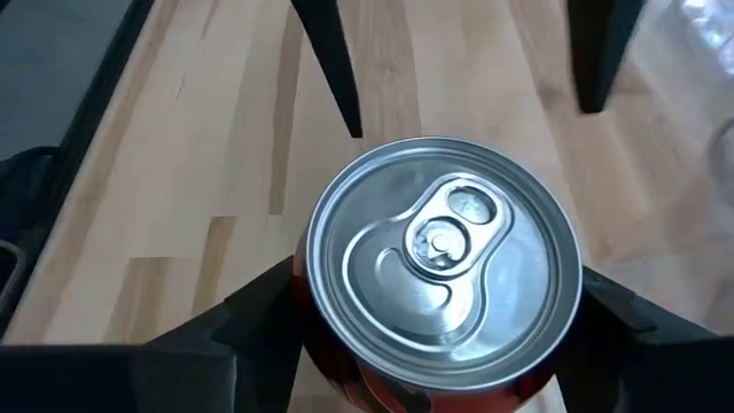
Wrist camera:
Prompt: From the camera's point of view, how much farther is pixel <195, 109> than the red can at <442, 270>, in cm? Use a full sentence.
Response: Pixel <195, 109> is more remote from the camera than the red can at <442, 270> by 20 centimetres.

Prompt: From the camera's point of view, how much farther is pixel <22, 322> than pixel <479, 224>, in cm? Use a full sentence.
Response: Pixel <22, 322> is more remote from the camera than pixel <479, 224> by 12 centimetres.

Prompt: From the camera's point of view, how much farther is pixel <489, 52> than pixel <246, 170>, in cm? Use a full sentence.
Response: Pixel <489, 52> is more remote from the camera than pixel <246, 170> by 5 centimetres.

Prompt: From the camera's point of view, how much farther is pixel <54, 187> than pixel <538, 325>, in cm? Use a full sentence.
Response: Pixel <54, 187> is more remote from the camera than pixel <538, 325> by 17 centimetres.

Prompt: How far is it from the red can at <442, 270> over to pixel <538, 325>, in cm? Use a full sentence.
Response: The real-world distance between the red can at <442, 270> and pixel <538, 325> is approximately 2 centimetres.

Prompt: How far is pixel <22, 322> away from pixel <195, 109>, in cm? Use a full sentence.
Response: Between pixel <22, 322> and pixel <195, 109>, the distance is 17 centimetres.

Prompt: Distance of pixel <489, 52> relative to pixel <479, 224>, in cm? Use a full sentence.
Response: Pixel <479, 224> and pixel <489, 52> sit about 26 centimetres from each other.

